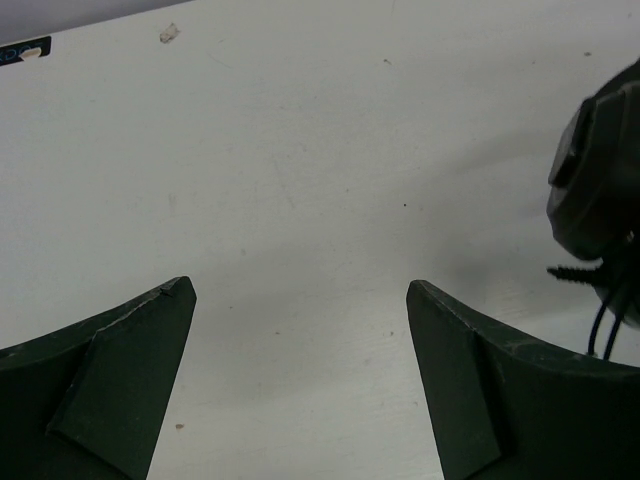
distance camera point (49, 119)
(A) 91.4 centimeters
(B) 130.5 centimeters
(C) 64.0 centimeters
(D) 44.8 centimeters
D
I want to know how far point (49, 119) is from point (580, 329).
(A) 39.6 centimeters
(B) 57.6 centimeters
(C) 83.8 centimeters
B
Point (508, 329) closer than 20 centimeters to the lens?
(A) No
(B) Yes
B
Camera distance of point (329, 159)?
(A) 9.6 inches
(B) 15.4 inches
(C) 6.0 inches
B
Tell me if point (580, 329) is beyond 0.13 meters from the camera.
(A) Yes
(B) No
A
